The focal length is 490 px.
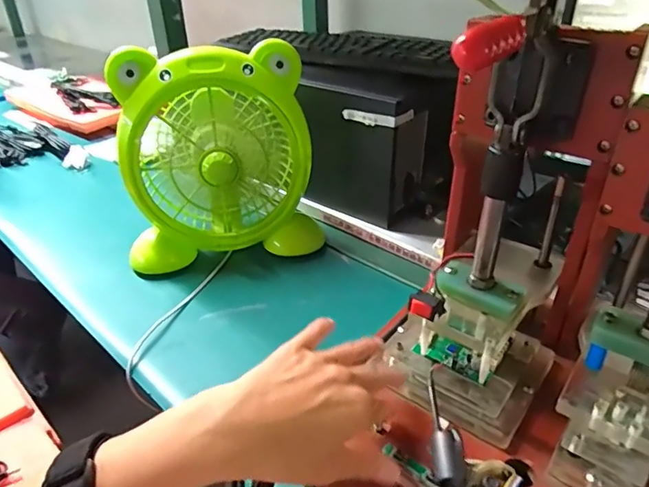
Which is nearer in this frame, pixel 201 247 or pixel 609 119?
pixel 609 119

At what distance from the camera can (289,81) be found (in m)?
0.604

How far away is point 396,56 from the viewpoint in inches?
28.22

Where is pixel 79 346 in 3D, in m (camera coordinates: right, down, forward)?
(-0.597, 0.250, 1.191)

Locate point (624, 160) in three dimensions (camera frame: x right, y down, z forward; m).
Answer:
(0.184, -0.051, 0.299)

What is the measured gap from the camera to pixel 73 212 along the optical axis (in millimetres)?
965

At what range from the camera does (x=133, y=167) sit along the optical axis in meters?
0.582

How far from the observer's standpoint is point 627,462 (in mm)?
295

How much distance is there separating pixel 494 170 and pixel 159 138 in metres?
0.524

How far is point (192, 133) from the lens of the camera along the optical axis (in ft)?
2.310

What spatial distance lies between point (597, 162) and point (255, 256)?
0.460m

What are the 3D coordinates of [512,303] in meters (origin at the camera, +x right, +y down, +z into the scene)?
(0.131, 0.042, 0.340)

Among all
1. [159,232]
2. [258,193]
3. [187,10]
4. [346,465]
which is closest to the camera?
[346,465]

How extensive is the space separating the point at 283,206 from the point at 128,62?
250mm

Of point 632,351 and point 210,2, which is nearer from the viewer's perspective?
point 632,351

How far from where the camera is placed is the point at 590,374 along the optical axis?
0.326m

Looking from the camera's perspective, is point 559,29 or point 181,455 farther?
point 559,29

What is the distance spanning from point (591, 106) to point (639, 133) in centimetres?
3.1

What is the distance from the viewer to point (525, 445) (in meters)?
0.327

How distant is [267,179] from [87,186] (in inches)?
17.29

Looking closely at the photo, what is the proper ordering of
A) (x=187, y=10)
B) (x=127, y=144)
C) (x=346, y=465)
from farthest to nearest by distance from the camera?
(x=187, y=10) → (x=127, y=144) → (x=346, y=465)

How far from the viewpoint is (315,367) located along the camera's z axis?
28.3 centimetres

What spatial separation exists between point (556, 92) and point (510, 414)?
21.3cm
